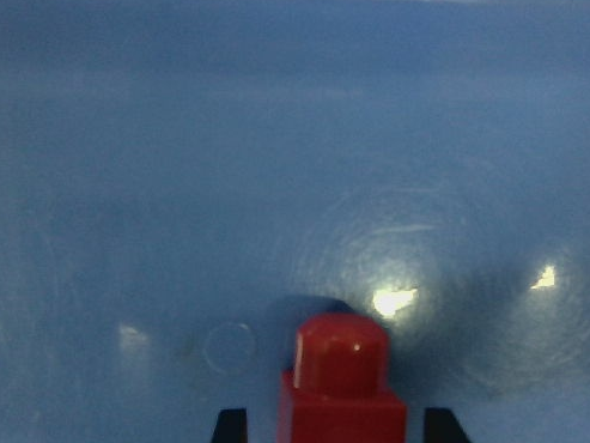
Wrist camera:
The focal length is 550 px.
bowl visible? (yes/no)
no
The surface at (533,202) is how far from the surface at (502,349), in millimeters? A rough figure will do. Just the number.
51
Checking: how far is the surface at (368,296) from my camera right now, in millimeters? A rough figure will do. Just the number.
183
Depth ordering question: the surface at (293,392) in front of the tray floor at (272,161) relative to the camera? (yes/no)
yes
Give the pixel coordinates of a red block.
(341,425)
